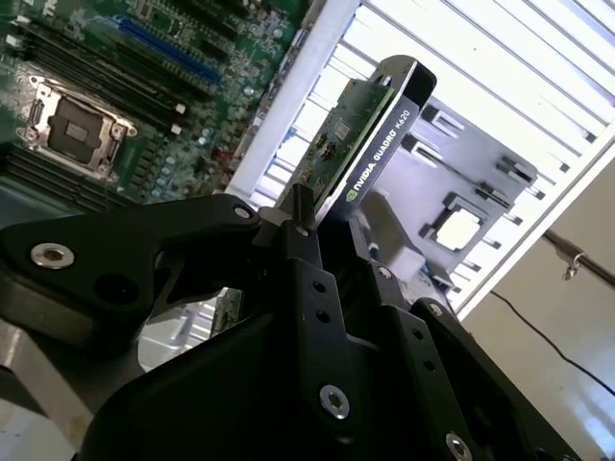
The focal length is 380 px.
From the lens, the spot at (25, 83) is about 352 mm away.
The distance between the camera and the spot at (582, 389) comes out to 1935 mm.
The spot at (428, 49) lies at roughly 379 mm from the camera.
The difference in camera distance, the spot at (463, 179) minus the spot at (187, 121), is 63 mm.
